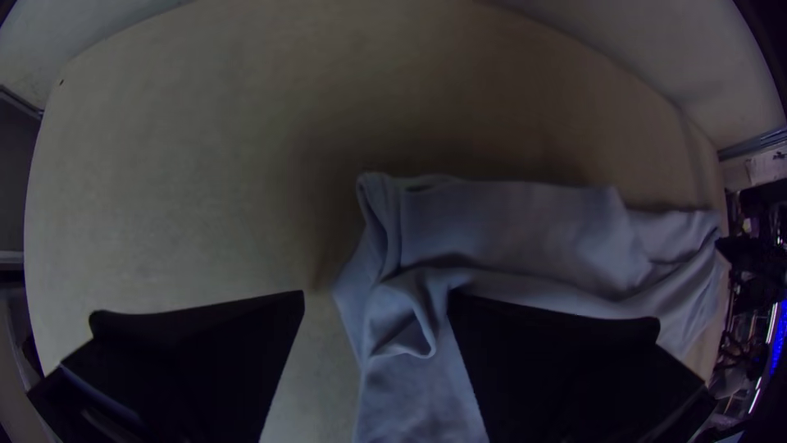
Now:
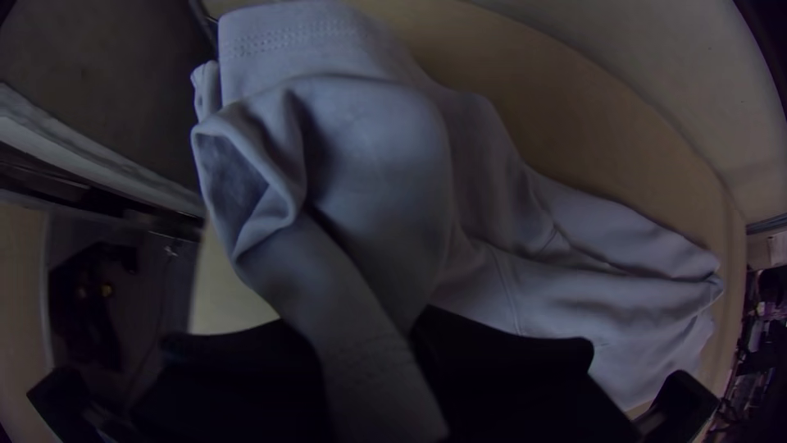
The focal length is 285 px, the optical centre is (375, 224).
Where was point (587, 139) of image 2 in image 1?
[288, 122]
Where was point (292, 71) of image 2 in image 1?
moved
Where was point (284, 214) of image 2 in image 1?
moved
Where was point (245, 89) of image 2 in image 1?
moved
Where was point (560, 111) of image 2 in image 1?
[235, 102]
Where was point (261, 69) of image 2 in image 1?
moved
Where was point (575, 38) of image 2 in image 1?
out of view
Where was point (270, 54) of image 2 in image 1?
moved
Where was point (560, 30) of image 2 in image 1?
out of view
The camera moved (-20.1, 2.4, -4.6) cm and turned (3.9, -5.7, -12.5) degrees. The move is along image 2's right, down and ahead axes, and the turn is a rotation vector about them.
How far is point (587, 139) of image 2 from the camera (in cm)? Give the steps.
Match in image 1: (288, 122)
Lens distortion: too large to triangulate
Estimated depth ≈ 18.5 cm
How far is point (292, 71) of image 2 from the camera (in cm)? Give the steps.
Match in image 1: it moved, so can't triangulate
Estimated depth ≈ 7.8 cm
